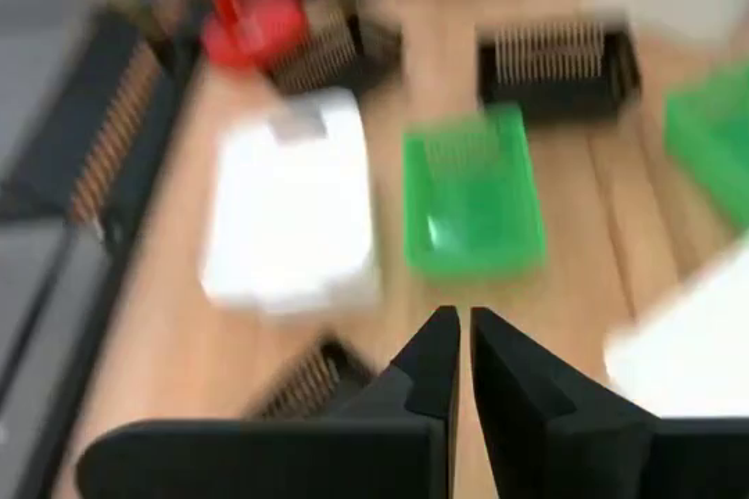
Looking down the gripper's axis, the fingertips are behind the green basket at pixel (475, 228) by 32.8 centimetres.
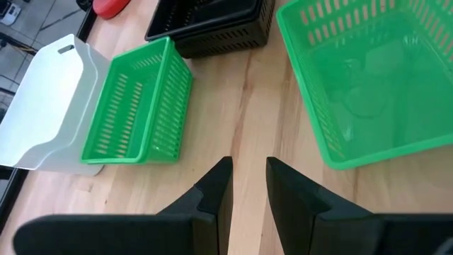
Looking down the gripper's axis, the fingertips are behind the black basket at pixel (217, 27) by 18.4 centimetres.
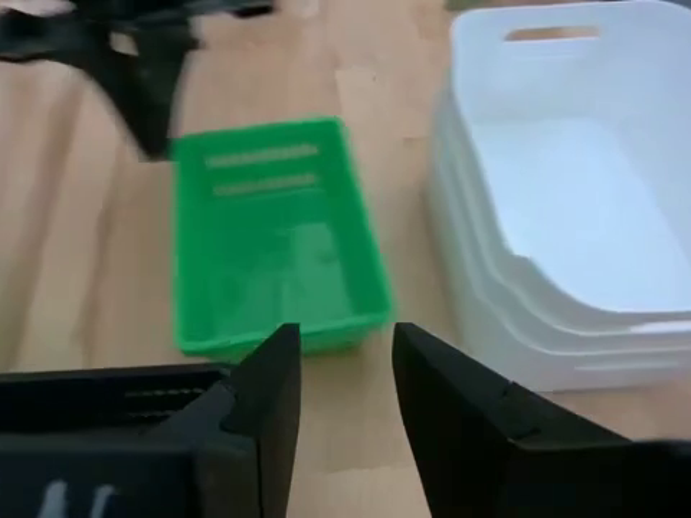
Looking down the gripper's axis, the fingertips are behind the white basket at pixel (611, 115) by 20.9 centimetres.
